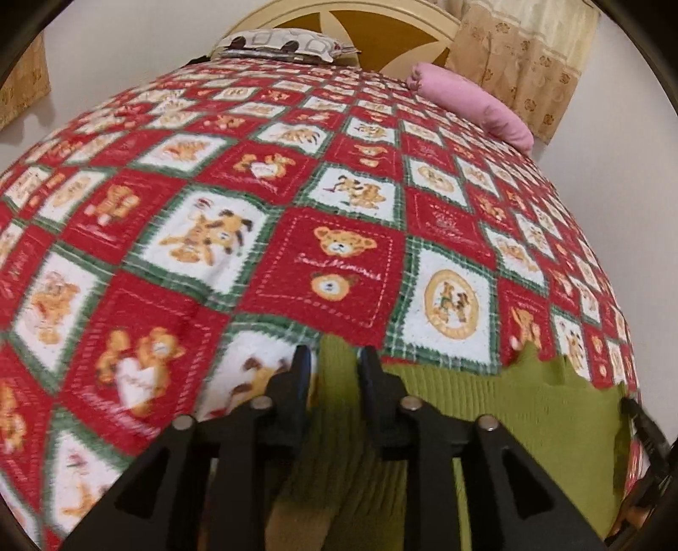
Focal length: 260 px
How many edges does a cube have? 12 edges
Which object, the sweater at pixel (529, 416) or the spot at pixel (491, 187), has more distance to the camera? spot at pixel (491, 187)
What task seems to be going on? Handling a green garment, perhaps folding it
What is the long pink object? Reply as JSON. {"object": "bolster pillow"}
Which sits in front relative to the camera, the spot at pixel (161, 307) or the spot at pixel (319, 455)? spot at pixel (319, 455)
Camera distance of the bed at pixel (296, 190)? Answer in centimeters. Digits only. 19.8
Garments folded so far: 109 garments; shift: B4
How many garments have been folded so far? 109 garments have been folded so far.
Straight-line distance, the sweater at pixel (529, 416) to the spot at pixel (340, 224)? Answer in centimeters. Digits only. 19.0
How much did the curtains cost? Can't tell from the photo.
